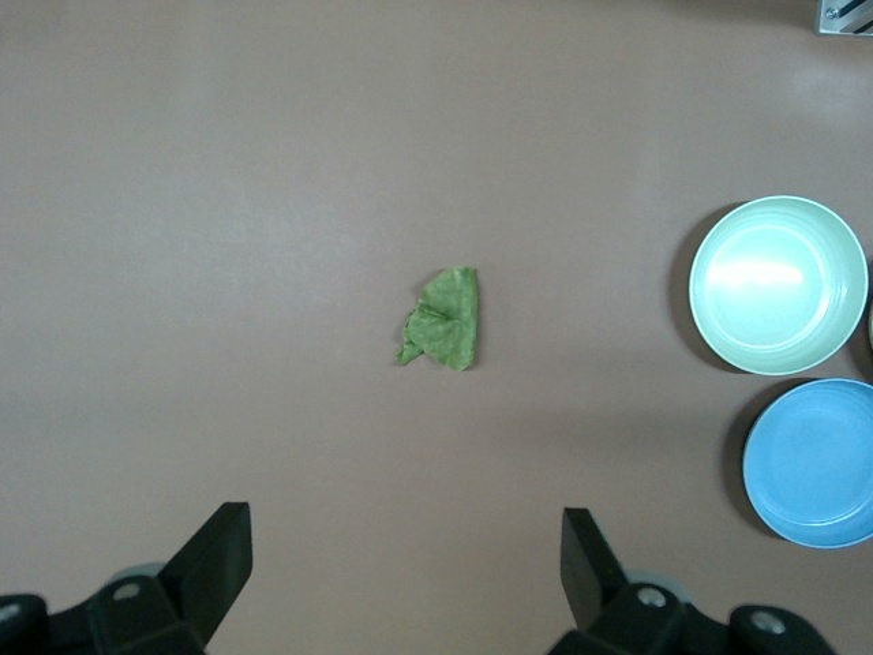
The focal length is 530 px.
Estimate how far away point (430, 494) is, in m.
0.621
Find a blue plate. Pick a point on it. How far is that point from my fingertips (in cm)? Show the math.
Where the fingertips would meet: pixel (407, 533), depth ~ 16.4 cm
Blue plate: pixel (808, 460), depth ~ 61.3 cm
Forward = object depth - fingertip depth = 61.3 - 16.4 = 44.9 cm
Right of the fingertips ~ 44.0 cm
Down from the fingertips ~ 8.7 cm
Distance = sqrt(forward**2 + right**2 + down**2) = sqrt(44.9**2 + 44.0**2 + 8.7**2) = 63.5 cm
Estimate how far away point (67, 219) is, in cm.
59.9
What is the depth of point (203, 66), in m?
0.589
